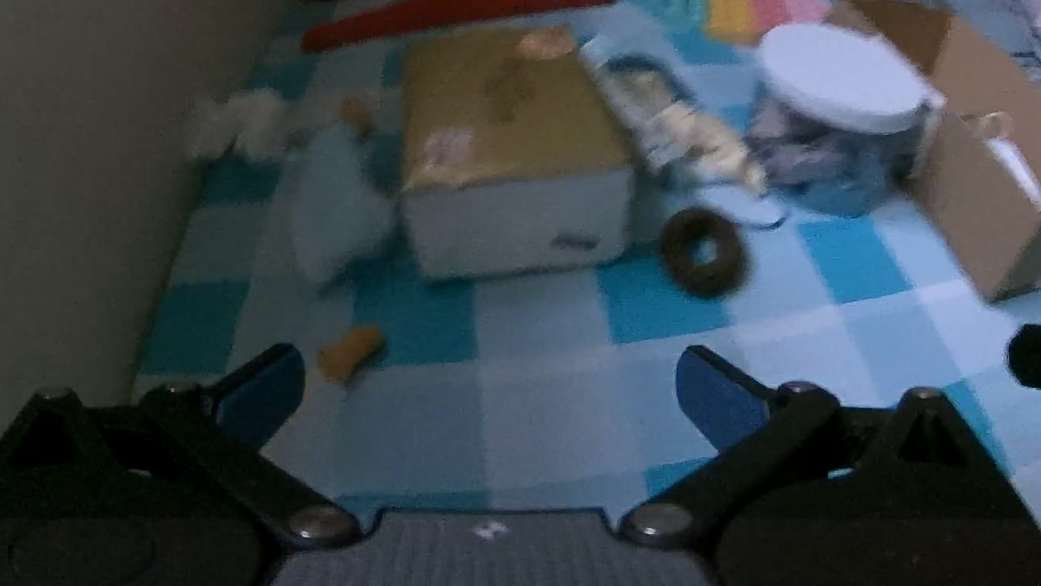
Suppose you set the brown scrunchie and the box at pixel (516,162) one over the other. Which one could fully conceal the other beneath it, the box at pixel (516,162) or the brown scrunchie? the box
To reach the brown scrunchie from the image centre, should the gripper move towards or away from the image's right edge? towards
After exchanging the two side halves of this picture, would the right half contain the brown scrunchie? no
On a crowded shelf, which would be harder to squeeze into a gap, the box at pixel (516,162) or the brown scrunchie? the box
